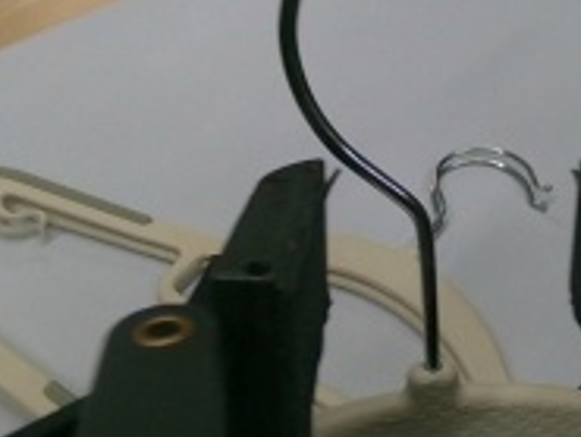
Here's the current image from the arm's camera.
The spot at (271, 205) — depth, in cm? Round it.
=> Approximately 9 cm.
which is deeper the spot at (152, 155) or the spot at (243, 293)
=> The spot at (152, 155) is further.
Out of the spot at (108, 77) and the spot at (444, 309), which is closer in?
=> The spot at (444, 309) is closer.
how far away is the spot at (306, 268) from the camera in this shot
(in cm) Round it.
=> About 8 cm from the camera.
